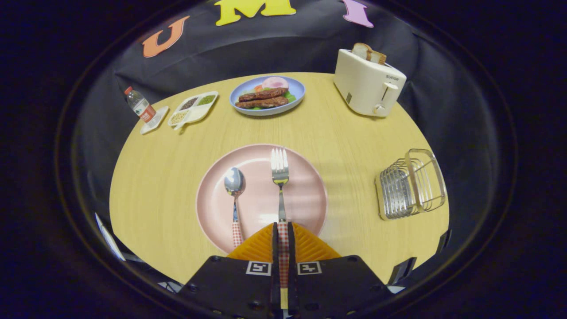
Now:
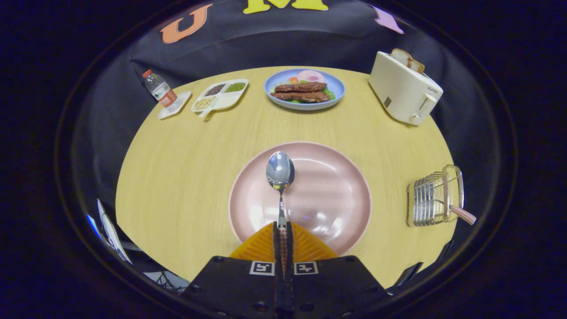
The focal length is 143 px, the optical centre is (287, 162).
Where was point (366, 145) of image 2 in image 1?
[325, 142]
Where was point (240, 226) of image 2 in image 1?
[210, 225]
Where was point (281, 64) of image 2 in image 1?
[249, 73]
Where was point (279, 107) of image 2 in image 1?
[243, 115]
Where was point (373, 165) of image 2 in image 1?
[334, 161]
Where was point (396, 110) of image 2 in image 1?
[357, 104]
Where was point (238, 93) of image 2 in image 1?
[208, 105]
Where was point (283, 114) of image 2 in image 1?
[246, 121]
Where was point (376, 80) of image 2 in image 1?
[339, 78]
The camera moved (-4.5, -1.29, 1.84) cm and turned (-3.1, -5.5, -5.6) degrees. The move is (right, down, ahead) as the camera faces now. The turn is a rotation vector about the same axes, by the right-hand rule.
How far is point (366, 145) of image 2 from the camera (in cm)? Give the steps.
Match in image 1: (325, 142)
Lens distortion: too large to triangulate
Depth by eye: about 24.6 cm
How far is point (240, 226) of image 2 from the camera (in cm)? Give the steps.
Match in image 1: (210, 225)
Lens distortion: too large to triangulate
Depth by eye: about 17.3 cm
